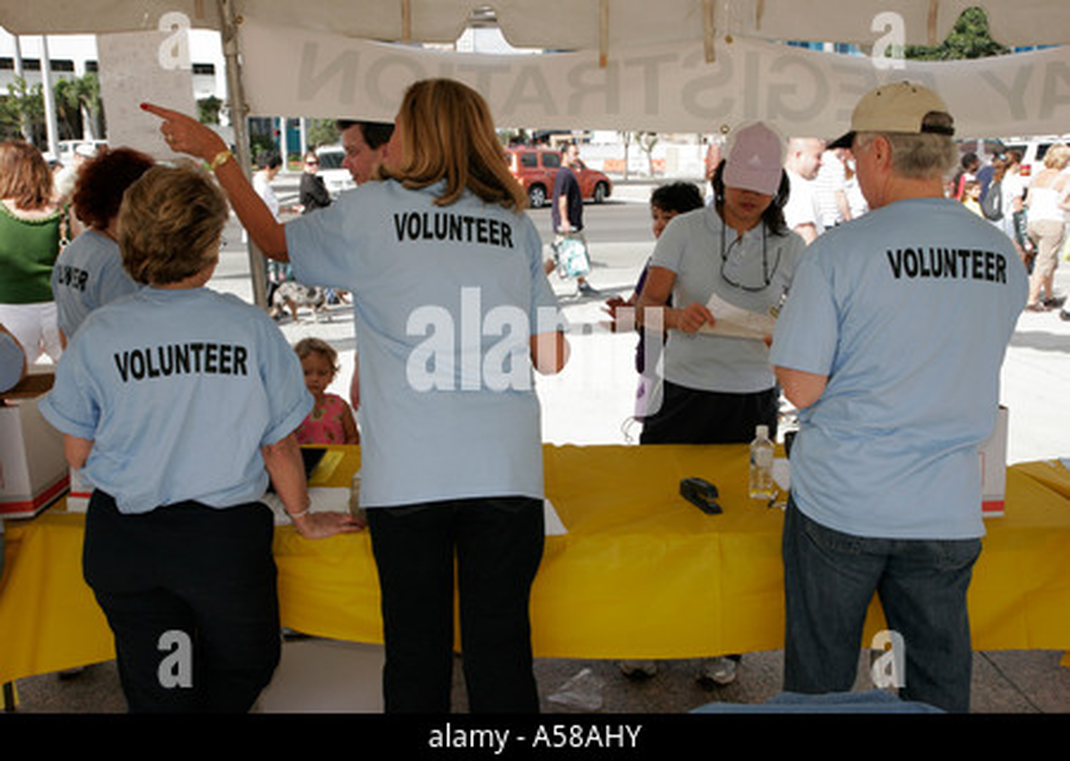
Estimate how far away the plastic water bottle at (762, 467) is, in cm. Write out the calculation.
Edge pixels: (759, 425), (763, 501)
Physical span: about 18.9 cm
Span in the image = sqrt((763 - 759)^2 + (501 - 425)^2) = 76 px
Focal length: about 920 px
Distance = focal length * physical span / span in the image = 920 * 18.9 / 76 = 228.8 cm
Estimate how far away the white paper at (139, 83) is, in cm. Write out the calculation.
Edge pixels: (157, 30), (157, 159)
Physical span: about 36.9 cm
Span in the image = 159 - 30 = 129 px
Distance = focal length * physical span / span in the image = 920 * 36.9 / 129 = 263.2 cm
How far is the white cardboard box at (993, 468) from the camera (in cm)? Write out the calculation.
Edge pixels: (998, 406), (994, 517)
Physical span: about 25.7 cm
Span in the image = sqrt((998 - 994)^2 + (517 - 406)^2) = 111 px
Distance = focal length * physical span / span in the image = 920 * 25.7 / 111 = 213.0 cm
